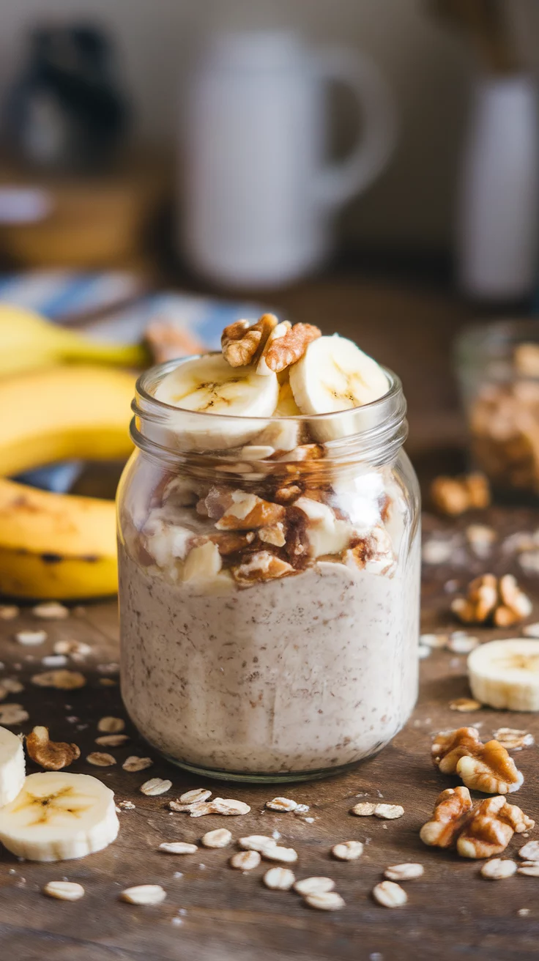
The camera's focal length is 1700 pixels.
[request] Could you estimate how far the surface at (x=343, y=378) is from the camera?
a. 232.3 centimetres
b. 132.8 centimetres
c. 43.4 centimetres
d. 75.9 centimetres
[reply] c.
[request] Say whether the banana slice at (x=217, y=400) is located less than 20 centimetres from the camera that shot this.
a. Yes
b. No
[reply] b.
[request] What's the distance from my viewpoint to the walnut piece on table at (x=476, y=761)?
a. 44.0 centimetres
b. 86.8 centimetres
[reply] a.
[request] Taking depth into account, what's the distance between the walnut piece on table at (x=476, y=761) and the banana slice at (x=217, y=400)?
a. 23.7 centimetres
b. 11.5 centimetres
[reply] b.
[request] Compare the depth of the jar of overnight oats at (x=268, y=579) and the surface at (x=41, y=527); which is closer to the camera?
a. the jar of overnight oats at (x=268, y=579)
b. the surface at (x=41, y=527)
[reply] a.
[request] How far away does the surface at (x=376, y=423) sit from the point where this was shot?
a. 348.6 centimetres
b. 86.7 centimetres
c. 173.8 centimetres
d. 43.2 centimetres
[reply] d.
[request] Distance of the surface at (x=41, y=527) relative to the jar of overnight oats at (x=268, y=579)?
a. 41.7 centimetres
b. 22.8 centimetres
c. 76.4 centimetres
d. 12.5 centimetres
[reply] d.
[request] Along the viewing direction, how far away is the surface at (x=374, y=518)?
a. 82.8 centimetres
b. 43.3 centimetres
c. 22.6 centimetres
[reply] b.
